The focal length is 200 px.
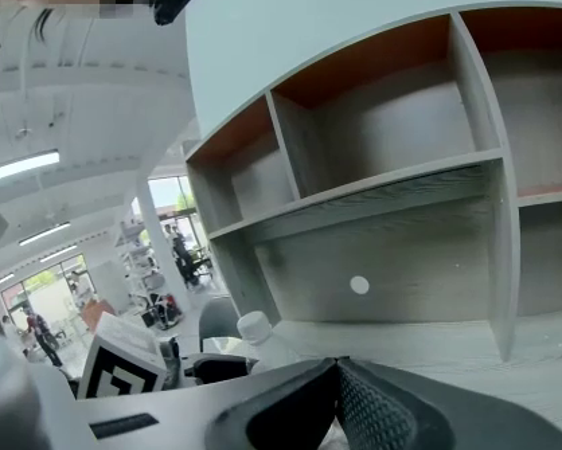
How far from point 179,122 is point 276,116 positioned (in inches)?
116.23

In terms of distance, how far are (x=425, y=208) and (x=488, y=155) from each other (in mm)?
173

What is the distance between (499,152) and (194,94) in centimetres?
86.0

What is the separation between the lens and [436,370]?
224 mm

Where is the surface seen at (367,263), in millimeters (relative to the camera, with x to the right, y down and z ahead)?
(194, 87, 423)

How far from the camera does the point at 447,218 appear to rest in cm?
29.8

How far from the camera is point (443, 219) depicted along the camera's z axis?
0.996 feet

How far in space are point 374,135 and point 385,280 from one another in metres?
0.316

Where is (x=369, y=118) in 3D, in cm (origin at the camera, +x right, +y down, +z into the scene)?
(16.2, -21.8, 36.2)

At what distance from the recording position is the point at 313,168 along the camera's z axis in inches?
15.47

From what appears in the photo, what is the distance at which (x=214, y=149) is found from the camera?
529mm

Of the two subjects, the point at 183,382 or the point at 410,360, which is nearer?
the point at 183,382

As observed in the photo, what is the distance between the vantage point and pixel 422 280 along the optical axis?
13.64 inches

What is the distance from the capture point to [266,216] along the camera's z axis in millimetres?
396

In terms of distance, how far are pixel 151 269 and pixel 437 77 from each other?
441.8cm

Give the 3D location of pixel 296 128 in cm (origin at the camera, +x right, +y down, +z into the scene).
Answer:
(2.3, -18.2, 37.5)

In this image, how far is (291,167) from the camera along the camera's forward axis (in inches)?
13.34

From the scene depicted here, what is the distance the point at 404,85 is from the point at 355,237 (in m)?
0.328

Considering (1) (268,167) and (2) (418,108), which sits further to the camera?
(1) (268,167)

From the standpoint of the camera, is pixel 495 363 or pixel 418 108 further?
pixel 418 108

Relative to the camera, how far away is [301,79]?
0.324 metres

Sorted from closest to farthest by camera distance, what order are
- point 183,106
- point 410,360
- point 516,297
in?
point 516,297, point 410,360, point 183,106

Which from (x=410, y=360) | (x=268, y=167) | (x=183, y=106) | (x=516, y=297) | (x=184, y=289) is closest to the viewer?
(x=516, y=297)
